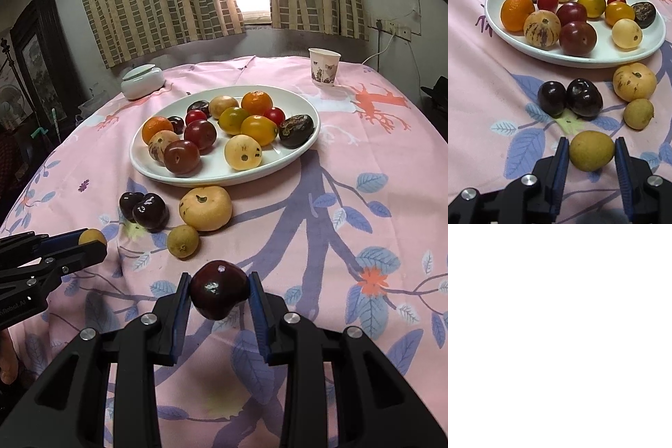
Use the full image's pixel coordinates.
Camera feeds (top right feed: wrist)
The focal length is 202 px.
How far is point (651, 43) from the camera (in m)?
0.250
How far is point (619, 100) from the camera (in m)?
0.205
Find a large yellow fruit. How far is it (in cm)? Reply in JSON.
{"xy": [634, 81], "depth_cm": 18.8}
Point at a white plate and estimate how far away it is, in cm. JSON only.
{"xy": [652, 47], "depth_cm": 23.1}
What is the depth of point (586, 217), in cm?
12.6
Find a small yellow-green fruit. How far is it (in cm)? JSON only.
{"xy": [639, 113], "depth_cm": 17.5}
